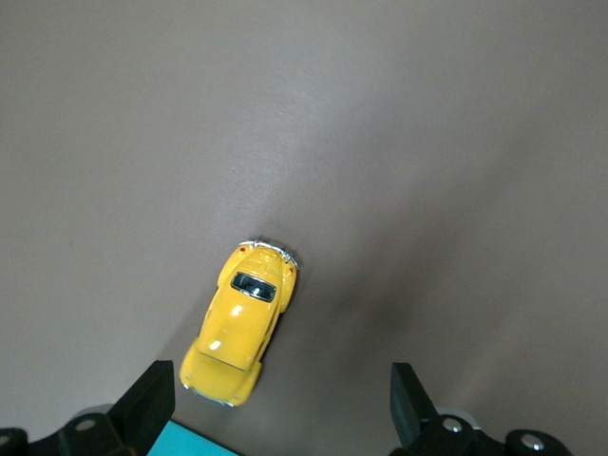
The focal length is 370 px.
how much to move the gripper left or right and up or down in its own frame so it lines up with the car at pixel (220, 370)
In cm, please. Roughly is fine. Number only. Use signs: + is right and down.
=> [-4, 3]
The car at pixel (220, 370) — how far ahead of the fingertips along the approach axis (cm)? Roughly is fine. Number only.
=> 6
